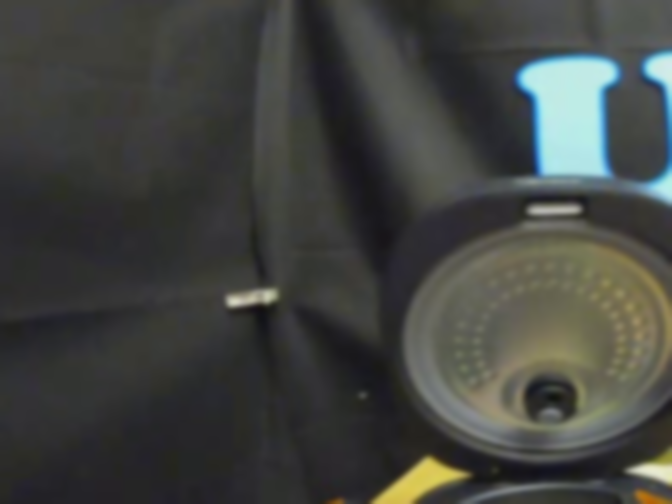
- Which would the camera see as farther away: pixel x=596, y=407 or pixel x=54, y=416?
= pixel x=54, y=416
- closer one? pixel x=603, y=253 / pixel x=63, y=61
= pixel x=603, y=253
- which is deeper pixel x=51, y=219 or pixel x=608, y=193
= pixel x=51, y=219
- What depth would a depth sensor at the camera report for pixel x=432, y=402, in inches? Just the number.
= 15.7
